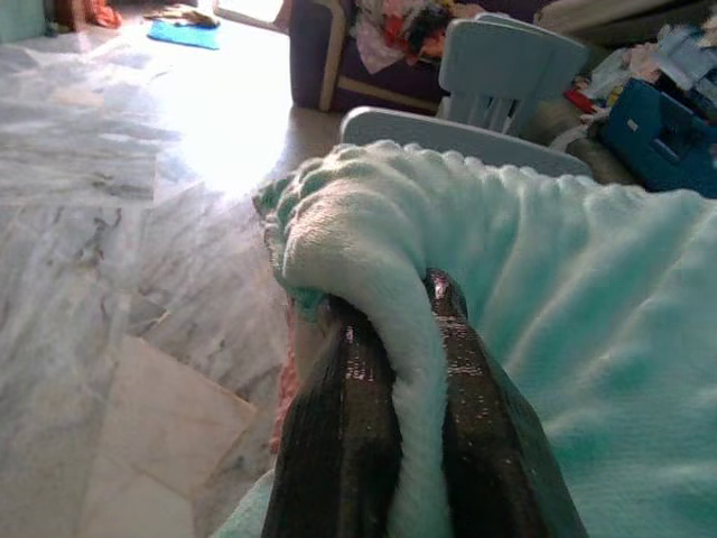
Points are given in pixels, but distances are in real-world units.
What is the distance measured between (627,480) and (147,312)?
1.150 metres

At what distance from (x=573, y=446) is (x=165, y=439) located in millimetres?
953

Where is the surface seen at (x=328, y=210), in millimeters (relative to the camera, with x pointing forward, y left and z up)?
(88, 6, 12)

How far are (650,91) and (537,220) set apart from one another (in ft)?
4.388

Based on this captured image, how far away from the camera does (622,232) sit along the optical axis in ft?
0.419

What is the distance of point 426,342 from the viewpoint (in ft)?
0.212

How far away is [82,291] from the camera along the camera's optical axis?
108.4cm

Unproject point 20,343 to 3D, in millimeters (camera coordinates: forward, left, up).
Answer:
(957, 716, -148)

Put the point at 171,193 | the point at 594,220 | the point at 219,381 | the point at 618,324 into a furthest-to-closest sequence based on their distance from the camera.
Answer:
the point at 171,193, the point at 219,381, the point at 594,220, the point at 618,324

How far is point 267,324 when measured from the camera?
1.144 metres

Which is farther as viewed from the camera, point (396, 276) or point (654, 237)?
point (654, 237)

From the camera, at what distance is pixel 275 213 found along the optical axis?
14.2 centimetres

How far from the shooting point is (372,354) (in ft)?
0.214

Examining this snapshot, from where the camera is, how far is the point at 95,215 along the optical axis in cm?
127.7

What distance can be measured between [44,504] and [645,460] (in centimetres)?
98.4

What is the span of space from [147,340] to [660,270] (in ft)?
3.550

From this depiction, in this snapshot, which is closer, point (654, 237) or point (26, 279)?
point (654, 237)

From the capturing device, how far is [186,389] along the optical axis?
0.970 meters

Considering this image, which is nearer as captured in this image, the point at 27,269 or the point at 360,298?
the point at 360,298

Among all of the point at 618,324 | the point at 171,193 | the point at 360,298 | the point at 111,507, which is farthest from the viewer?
the point at 171,193

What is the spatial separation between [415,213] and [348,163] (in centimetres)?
2.7

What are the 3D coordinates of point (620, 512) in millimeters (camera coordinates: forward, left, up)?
(77, -43, -40)

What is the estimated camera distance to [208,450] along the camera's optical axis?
89.4 centimetres
